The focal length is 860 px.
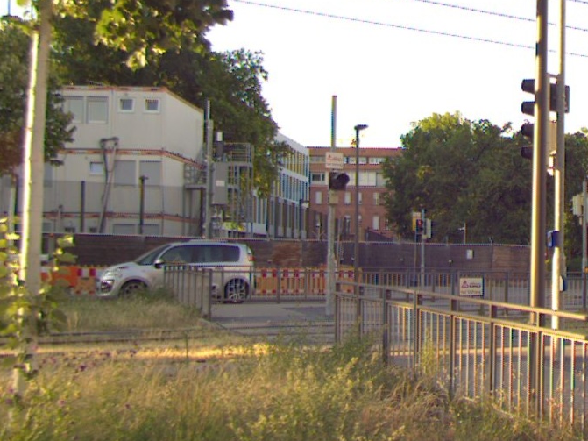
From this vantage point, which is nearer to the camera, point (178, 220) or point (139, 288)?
point (139, 288)

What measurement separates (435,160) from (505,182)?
29.1 meters

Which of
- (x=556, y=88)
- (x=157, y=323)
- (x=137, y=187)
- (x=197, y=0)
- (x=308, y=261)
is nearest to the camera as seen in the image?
(x=197, y=0)

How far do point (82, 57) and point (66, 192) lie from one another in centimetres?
1124

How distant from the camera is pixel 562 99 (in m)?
10.5

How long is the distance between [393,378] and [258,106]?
2481 inches

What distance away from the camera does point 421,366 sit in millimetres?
7809

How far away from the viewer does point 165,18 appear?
252 inches

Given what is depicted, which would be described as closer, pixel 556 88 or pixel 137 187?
pixel 556 88

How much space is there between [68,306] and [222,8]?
38.3 feet

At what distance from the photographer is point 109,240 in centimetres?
3516

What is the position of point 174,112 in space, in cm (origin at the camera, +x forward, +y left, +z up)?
(4391, 548, 499)

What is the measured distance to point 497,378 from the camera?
7467 millimetres

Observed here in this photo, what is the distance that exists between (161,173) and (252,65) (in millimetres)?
26579

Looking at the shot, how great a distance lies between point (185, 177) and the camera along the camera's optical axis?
146ft

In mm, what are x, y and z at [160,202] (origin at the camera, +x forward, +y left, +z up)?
(42016, 5846, 786)

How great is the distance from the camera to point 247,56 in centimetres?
6781

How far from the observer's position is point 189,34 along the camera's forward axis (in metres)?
6.72

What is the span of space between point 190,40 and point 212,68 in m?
60.2

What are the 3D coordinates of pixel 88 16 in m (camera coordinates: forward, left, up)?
(6.45, 1.37, 1.36)

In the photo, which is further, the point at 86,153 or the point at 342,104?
the point at 86,153

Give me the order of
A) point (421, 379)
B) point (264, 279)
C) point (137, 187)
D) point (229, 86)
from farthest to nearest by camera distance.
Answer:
point (229, 86) → point (137, 187) → point (264, 279) → point (421, 379)

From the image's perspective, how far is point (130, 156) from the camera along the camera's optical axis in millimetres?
42045
